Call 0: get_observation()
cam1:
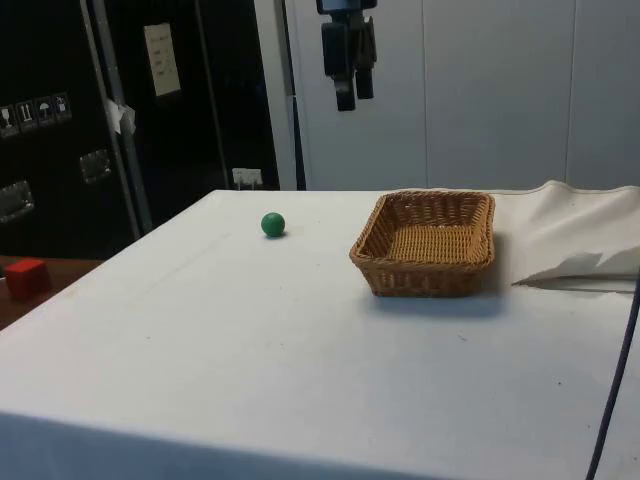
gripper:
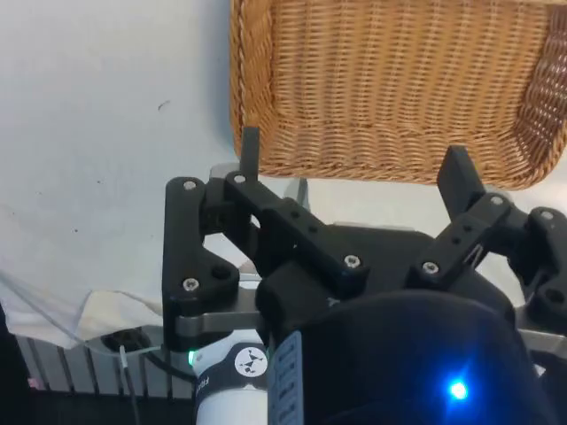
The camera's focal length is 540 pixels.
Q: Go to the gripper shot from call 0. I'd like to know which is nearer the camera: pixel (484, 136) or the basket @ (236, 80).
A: The basket @ (236, 80) is the nearer one.
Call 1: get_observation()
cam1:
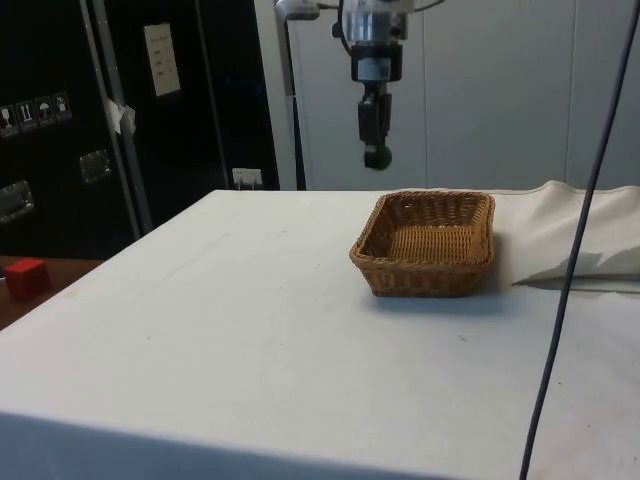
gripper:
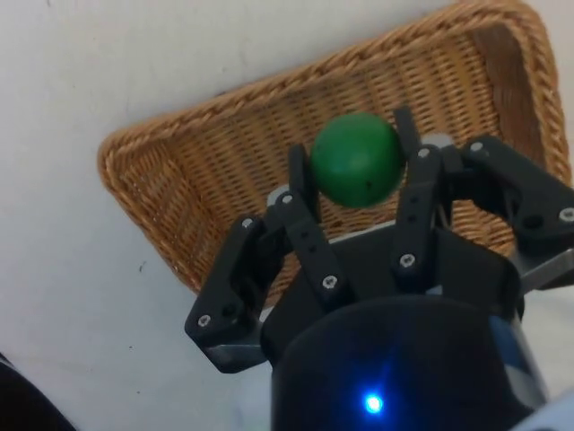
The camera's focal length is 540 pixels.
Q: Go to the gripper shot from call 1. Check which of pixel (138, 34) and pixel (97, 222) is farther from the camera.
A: Looks like pixel (97, 222).
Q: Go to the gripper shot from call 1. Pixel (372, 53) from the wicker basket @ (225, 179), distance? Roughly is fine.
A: approx 17 centimeters
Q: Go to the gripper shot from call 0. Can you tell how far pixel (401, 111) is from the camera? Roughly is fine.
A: 52 centimeters from the camera.
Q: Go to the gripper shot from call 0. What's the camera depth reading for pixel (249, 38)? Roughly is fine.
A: Pixel (249, 38) sits about 42 centimeters away.
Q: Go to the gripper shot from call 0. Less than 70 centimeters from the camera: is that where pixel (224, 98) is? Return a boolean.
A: True
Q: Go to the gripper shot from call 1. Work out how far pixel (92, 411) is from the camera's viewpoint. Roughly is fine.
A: The depth is 70 centimeters.
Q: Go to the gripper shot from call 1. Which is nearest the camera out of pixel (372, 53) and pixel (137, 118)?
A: Should be pixel (372, 53).
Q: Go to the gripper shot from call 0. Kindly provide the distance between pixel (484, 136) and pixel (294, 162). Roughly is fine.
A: Roughly 19 centimeters.
